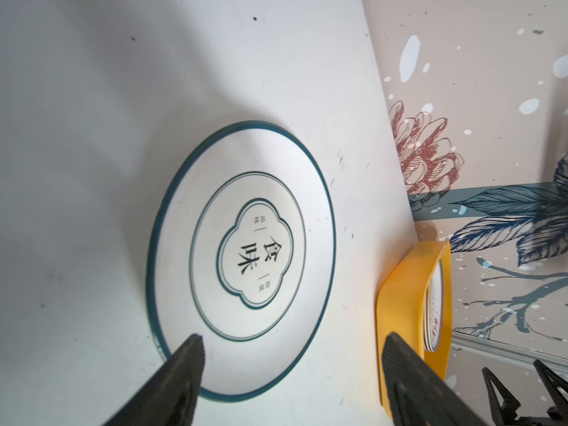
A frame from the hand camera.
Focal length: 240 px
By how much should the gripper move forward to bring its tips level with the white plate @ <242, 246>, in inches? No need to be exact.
3 inches
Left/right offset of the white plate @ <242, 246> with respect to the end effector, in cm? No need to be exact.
left by 4 centimetres
